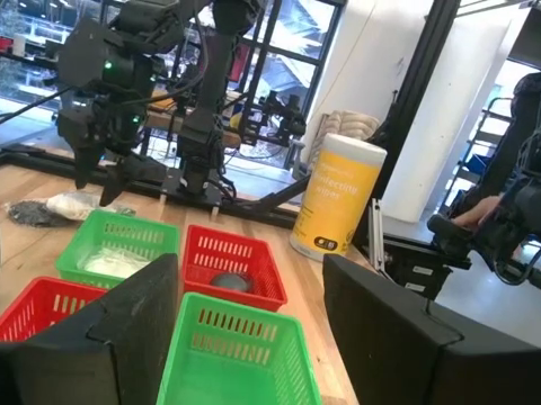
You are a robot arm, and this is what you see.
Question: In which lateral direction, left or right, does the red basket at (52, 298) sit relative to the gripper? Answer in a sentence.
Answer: In the photo, the red basket at (52, 298) is found to the left of the gripper.

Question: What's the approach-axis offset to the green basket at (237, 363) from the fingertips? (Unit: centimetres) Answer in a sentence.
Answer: Along where the gripper points, the separation between its tips and the green basket at (237, 363) is 18.2 centimetres.

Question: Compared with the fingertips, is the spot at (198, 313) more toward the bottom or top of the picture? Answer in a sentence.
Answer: The spot at (198, 313) is nearer the bottom of the picture than the fingertips.

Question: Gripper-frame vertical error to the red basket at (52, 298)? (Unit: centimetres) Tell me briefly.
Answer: Go 12.4 centimetres down.

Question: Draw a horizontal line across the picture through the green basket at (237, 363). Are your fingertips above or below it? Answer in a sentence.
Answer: The fingertips appear above the green basket at (237, 363) in the picture.

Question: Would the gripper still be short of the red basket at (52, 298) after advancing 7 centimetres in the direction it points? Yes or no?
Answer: yes

